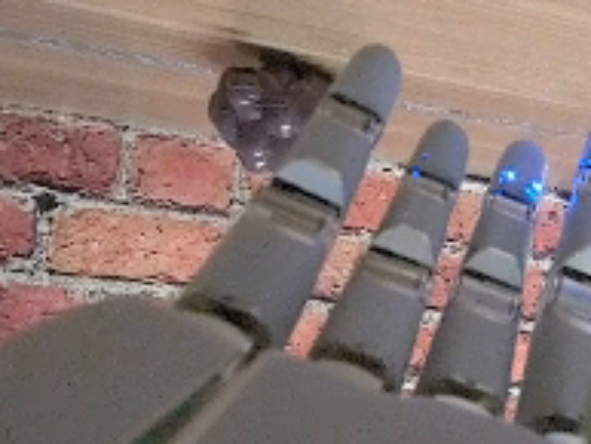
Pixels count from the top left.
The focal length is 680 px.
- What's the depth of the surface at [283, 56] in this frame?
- 15.5 in
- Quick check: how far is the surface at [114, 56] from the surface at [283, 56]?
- 4.5 in
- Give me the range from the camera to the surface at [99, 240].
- 27.3 in
